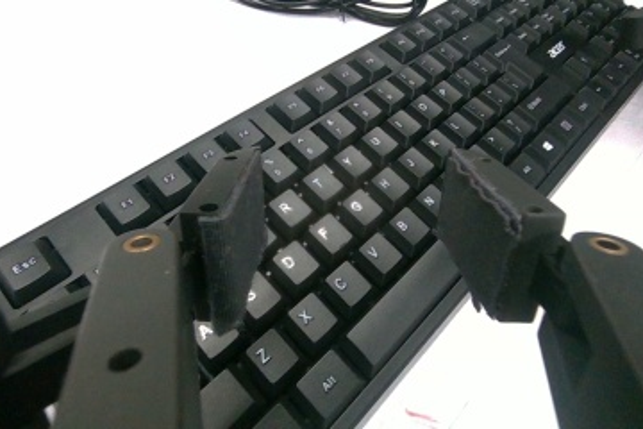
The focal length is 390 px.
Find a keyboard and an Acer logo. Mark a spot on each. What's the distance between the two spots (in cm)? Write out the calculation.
Keyboard: pixel (501, 77), depth ~ 22.3 cm
Acer logo: pixel (559, 47), depth ~ 25.7 cm
Gap in the image plane ~ 6.4 cm
Depth gap = 25.7 - 22.3 = 3.4 cm
Distance = sqrt(gap in the image plane**2 + depth gap**2) = sqrt(6.4**2 + 3.4**2) = 7.2 cm
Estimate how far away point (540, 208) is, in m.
0.08
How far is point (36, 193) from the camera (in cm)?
16.5
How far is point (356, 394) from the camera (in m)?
0.13
